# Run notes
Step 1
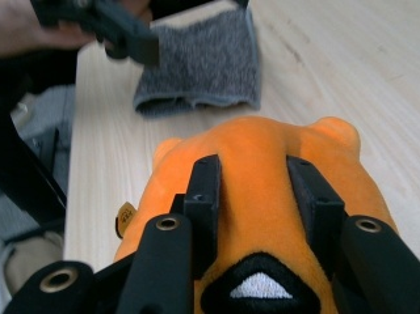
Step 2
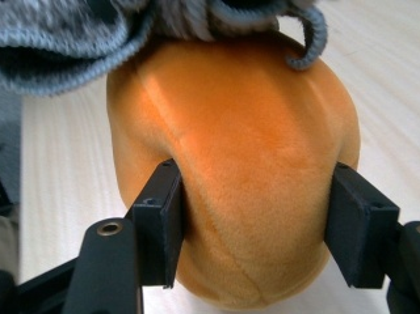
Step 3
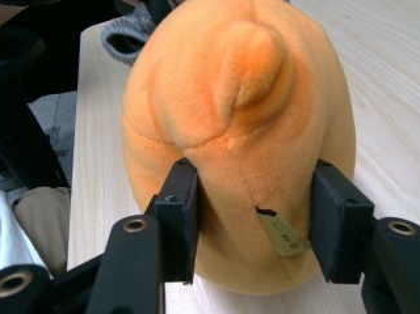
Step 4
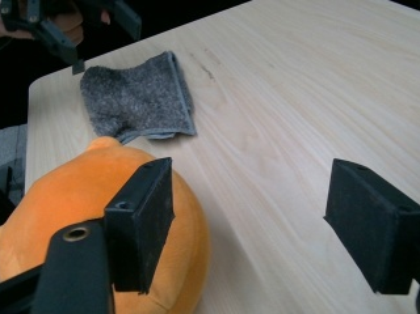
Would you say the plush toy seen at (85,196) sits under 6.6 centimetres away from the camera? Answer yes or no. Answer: No.
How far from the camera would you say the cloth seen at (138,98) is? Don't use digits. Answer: Thirty-four centimetres.
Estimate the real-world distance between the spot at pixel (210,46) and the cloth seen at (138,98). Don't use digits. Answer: Nineteen centimetres.
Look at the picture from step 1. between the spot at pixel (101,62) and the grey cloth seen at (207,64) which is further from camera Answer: The spot at pixel (101,62).
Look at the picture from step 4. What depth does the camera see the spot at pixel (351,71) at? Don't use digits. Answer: Thirty-six centimetres.
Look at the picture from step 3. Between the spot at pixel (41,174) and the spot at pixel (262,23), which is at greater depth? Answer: The spot at pixel (41,174).
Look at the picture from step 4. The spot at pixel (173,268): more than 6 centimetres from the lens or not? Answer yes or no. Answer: Yes.
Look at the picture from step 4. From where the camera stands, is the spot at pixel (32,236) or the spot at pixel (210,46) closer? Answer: The spot at pixel (32,236).
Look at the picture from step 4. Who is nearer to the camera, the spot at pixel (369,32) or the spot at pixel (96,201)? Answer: The spot at pixel (96,201).
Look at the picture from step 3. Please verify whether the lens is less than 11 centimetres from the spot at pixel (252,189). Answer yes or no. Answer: Yes.
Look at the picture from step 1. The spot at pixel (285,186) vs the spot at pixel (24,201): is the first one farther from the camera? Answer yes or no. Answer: No.
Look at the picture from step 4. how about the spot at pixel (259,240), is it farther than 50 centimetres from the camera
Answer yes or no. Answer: No.
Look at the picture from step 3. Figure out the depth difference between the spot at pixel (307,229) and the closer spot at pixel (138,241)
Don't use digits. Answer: Three centimetres.
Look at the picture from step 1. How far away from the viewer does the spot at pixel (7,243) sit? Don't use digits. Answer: Thirty-eight centimetres.
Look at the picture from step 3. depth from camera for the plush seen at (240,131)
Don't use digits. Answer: Eight centimetres.
